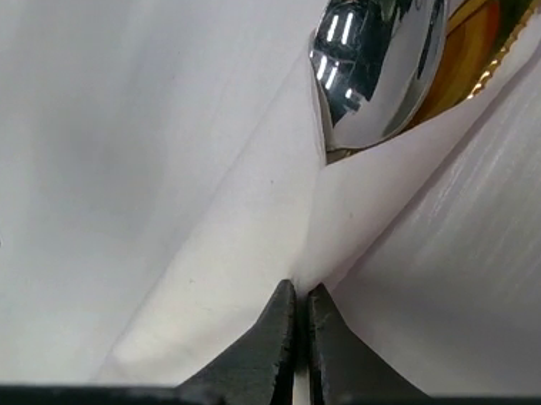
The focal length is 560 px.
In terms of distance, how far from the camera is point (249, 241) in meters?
0.157

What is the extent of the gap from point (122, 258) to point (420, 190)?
11.6 cm

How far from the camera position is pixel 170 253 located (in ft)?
0.619

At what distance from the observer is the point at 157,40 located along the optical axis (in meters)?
0.188

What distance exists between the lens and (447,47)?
12.3 centimetres

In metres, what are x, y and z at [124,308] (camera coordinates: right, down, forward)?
(-0.052, 0.039, 0.205)

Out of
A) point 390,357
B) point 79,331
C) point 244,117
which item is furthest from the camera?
point 79,331

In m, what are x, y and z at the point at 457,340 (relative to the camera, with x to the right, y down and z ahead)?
(0.045, 0.033, 0.130)

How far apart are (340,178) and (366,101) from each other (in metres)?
0.020

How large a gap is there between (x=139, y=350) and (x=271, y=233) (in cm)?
6.8

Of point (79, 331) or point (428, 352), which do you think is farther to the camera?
point (79, 331)

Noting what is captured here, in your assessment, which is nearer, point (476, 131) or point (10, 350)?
point (476, 131)

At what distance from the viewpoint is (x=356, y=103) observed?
0.125 metres

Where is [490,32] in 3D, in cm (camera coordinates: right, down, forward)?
(4.7, -3.7, 11.9)

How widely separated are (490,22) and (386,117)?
1.18 inches

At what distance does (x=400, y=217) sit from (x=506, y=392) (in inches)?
1.89

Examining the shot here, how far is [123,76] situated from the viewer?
0.653 ft

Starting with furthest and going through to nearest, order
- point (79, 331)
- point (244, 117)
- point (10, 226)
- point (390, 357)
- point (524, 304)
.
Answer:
1. point (10, 226)
2. point (79, 331)
3. point (244, 117)
4. point (390, 357)
5. point (524, 304)

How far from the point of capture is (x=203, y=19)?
17.5 cm

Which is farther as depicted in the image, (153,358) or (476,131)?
(153,358)

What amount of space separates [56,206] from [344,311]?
0.134 meters

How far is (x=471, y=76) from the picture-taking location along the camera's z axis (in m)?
0.121

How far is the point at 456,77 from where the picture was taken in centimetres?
12.2
